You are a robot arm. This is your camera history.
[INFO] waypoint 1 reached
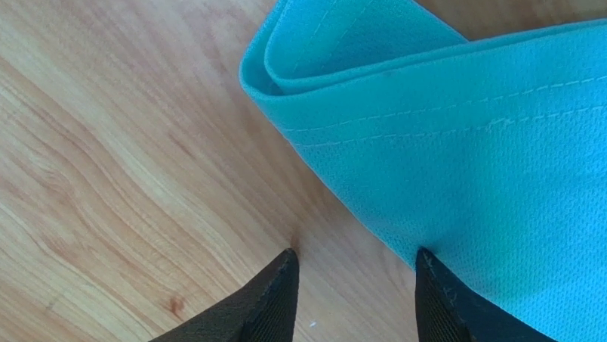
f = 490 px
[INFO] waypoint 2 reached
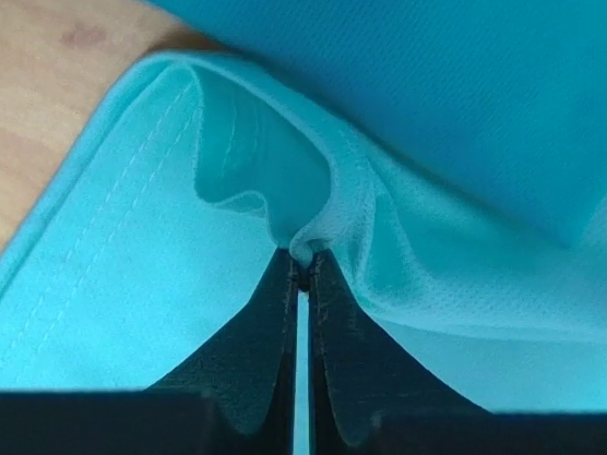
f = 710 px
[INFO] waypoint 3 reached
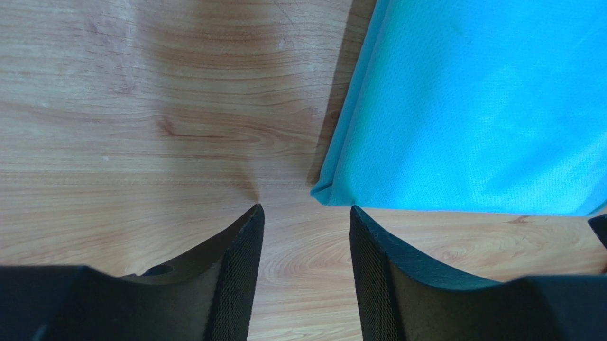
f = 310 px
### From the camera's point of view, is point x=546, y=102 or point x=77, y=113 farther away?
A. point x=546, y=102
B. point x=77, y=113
A

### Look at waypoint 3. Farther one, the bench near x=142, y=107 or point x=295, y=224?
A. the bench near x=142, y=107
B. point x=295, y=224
B

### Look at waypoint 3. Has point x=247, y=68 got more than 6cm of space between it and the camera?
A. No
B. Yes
B

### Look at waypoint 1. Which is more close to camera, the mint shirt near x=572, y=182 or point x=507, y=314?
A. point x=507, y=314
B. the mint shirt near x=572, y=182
A

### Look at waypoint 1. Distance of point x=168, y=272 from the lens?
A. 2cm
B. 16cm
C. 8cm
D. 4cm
B

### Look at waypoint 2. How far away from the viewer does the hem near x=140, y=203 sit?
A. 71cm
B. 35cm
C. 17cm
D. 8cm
C

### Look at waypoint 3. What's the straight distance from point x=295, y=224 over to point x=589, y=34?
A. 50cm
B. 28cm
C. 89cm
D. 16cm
D

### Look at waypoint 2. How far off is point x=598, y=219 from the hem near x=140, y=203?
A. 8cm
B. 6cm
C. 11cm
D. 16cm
C

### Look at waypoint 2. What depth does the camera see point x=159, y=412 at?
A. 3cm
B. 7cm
A

